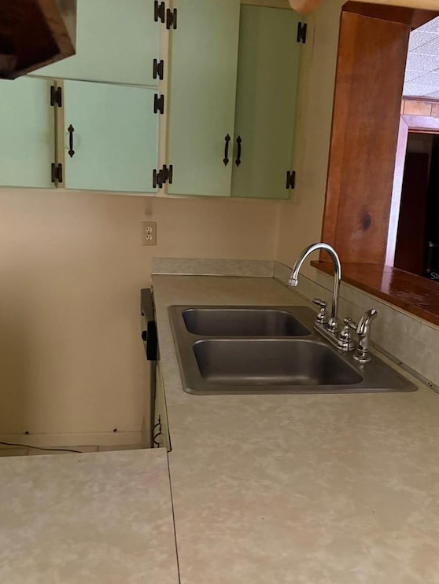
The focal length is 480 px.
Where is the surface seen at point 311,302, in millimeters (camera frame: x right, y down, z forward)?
(376, 41, 1992)

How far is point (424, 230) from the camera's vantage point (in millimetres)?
4502

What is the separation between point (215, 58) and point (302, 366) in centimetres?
133

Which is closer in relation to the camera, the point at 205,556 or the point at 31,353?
the point at 205,556

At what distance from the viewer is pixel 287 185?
2173 mm

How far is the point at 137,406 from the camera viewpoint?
2557 millimetres

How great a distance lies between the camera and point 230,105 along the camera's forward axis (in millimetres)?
2052

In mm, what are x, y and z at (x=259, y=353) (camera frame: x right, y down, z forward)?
(126, 194, 1545)

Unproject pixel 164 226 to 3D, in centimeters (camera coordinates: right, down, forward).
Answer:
(-27, -33, 240)

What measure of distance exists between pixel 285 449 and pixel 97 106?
1.64 metres

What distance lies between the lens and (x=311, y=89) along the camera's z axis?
201 centimetres

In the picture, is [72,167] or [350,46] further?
[72,167]

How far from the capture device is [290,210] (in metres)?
2.29

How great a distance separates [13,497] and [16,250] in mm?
1786

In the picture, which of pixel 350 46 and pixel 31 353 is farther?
pixel 31 353

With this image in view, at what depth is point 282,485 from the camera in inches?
30.6

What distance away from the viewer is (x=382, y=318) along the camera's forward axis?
55.4 inches

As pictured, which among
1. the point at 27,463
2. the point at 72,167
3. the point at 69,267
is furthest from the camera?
the point at 69,267

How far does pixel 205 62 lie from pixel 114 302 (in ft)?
3.94

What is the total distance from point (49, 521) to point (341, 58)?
1.67m

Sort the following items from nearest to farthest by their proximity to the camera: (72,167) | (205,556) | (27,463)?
(205,556)
(27,463)
(72,167)

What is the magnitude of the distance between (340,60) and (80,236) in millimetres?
1390

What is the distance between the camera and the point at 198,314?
1847mm
